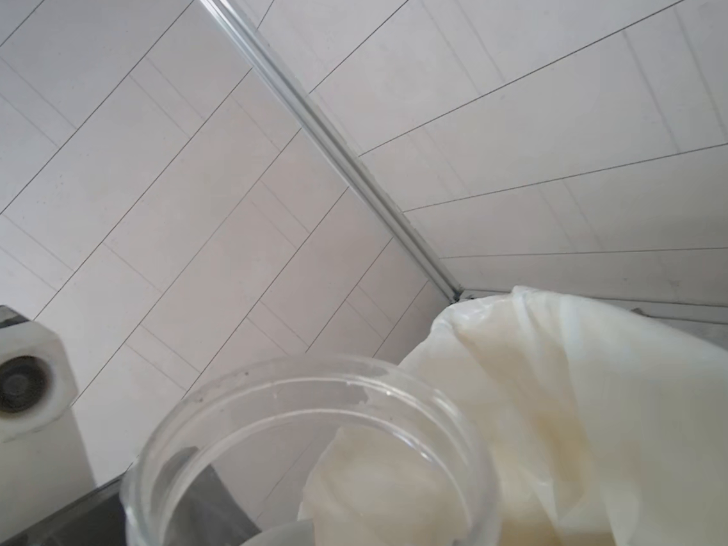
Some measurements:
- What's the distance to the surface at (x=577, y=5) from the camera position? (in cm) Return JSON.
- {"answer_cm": 41}
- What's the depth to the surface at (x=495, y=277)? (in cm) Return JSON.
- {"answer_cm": 81}
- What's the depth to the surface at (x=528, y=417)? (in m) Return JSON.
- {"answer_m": 0.33}
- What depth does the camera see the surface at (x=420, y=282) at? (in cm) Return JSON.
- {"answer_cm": 88}
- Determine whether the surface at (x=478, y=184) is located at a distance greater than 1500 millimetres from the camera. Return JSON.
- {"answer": false}
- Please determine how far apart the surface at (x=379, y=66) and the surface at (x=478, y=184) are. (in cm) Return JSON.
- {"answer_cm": 21}
